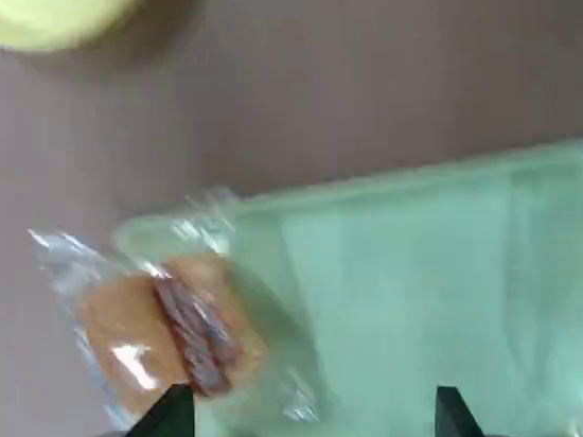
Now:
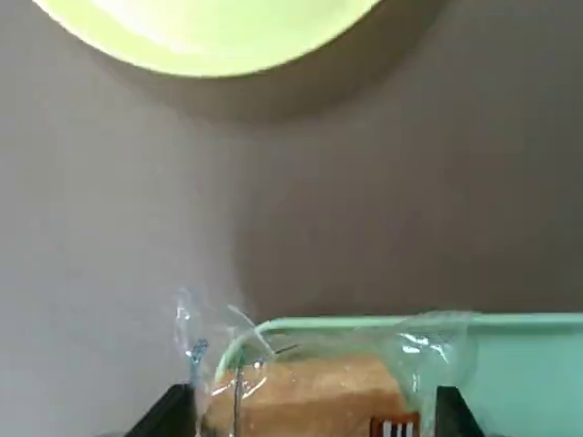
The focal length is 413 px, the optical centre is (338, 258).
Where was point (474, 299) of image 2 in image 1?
[281, 180]
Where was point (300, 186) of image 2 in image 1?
[141, 111]
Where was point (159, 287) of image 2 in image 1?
[70, 207]
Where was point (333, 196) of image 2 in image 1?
[164, 115]
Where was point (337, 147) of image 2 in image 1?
[159, 75]
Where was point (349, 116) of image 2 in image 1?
[161, 48]
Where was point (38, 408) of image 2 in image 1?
[19, 308]
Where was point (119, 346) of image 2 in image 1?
[56, 255]
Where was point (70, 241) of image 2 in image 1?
[12, 182]
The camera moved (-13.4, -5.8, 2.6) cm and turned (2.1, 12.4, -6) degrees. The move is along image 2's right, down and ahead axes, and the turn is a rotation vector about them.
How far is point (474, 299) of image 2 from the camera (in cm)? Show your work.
Match in image 1: (281, 180)
Lens distortion: small
Corrected for the turn = (281, 180) rotated by (-2.1, -12.4, 6) degrees = (195, 181)
Shift in x = 195 − 474 = -279 px
Pixels from centre = 195 − 338 = -143 px
Depth = (focal length × move right − pixels from centre × move ahead) / shift = (413 × (-13.4) − (-143) × 2.6) / (-279) = (-5534.2 − (-371.8)) / (-279) = -5162.4 / (-279) = 18.5 cm
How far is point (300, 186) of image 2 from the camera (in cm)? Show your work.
Match in image 1: (141, 111)
Lens distortion: small
Corrected for the turn = (141, 111) rotated by (-2.1, -12.4, 6) degrees = (40, 82)
Shift in x = 40 − 300 = -260 px
Pixels from centre = 40 − 338 = -298 px
Depth = (focal length × move right − pixels from centre × move ahead) / shift = (413 × (-13.4) − (-298) × 2.6) / (-260) = (-5534.2 − (-774.8)) / (-260) = -4759.4 / (-260) = 18.3 cm
